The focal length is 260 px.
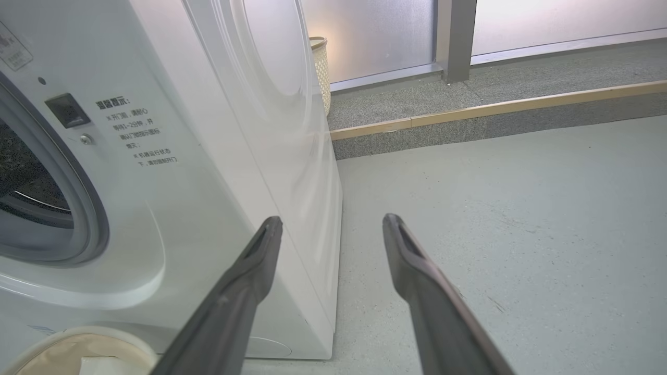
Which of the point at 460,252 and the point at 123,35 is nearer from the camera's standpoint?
the point at 123,35

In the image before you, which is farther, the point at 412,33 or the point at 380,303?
the point at 412,33

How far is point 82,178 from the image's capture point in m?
0.220

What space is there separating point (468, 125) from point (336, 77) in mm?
580

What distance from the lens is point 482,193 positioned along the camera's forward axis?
706 mm

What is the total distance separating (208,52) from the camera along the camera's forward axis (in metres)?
0.180

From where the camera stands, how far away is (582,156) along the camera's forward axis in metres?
0.735

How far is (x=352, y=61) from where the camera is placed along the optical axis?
3.546 ft

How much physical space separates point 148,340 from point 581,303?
2.496 ft

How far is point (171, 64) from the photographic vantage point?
0.147 meters

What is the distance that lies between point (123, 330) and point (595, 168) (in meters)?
1.146

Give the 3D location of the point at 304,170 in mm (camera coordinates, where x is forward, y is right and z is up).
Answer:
(395, -42, 25)

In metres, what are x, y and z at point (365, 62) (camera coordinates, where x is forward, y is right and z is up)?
(1.082, 0.145, 0.528)

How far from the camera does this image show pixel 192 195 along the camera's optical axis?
0.645 feet

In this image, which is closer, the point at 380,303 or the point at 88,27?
the point at 88,27

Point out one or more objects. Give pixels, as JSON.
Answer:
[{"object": "woven bin", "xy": [319, 73]}]

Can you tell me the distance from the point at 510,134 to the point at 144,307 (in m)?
1.083

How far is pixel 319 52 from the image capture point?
780mm
